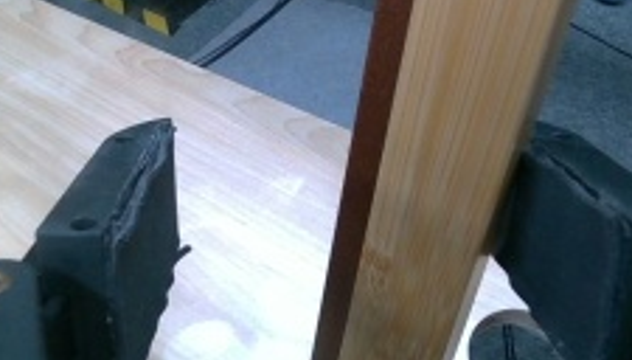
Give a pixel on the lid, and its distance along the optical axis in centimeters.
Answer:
(453, 63), 7.6 centimeters

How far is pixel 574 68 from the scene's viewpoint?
131.5cm

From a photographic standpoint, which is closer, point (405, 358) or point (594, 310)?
point (594, 310)

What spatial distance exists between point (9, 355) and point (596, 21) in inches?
60.98

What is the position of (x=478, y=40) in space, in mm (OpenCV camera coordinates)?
(20, -17, 73)

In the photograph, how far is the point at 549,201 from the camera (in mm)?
83

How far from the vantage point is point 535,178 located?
3.31 inches

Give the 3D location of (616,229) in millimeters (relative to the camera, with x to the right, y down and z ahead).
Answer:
(34, 5, 72)

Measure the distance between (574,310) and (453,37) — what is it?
1.46 inches

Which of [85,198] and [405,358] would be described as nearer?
[85,198]

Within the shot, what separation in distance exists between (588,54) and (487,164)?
1.406 metres

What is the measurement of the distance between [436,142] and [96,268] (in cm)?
4.5

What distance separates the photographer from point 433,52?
0.251 feet

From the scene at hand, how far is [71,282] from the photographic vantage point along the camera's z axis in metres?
0.070

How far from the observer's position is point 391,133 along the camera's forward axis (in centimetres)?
8.4

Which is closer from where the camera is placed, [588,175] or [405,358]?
[588,175]

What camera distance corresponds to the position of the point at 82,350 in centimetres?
7.3

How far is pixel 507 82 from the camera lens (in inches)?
2.93
